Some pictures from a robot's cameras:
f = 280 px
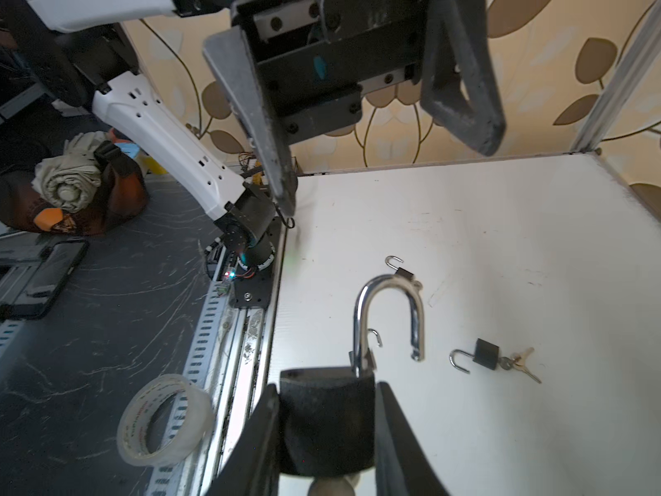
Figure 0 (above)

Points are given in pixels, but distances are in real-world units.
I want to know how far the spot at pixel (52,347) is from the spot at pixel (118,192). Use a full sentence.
distance from the spot at pixel (52,347) to the spot at pixel (118,192) is roughly 0.296 metres
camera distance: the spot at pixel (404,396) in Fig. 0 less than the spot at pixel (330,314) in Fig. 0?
Yes
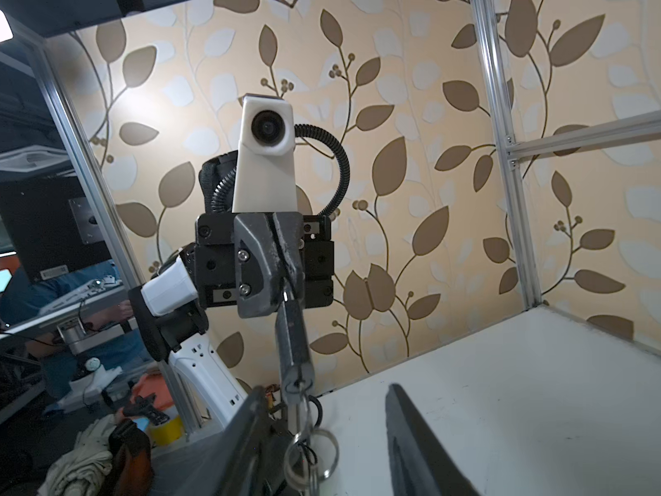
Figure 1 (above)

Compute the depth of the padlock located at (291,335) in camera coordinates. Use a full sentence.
Seen from the camera, the padlock located at (291,335) lies at a depth of 0.106 metres.
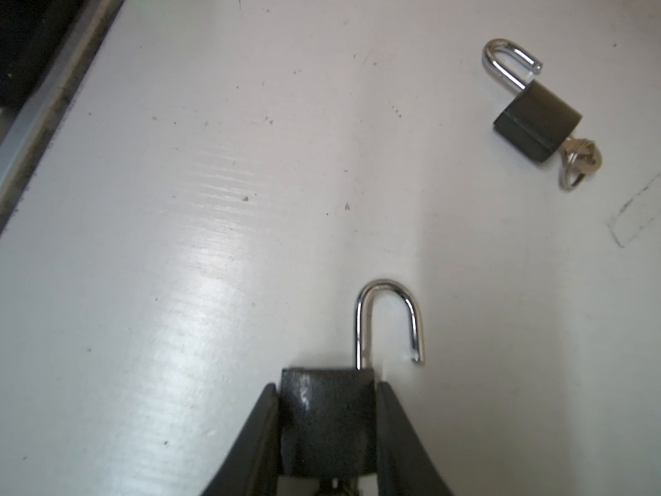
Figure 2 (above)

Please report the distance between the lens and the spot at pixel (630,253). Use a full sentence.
Seen from the camera, the spot at pixel (630,253) lies at a depth of 0.124 metres.
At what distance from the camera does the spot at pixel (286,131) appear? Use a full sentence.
Seen from the camera, the spot at pixel (286,131) lies at a depth of 0.130 metres.
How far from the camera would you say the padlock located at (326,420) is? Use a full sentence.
The distance between the lens and the padlock located at (326,420) is 0.086 metres.
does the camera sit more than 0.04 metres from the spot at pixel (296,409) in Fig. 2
Yes
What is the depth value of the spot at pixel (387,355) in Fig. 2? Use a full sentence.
Measured from the camera, the spot at pixel (387,355) in Fig. 2 is 0.106 metres away.
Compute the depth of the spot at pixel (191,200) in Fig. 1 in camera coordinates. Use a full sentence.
Seen from the camera, the spot at pixel (191,200) in Fig. 1 lies at a depth of 0.684 metres.
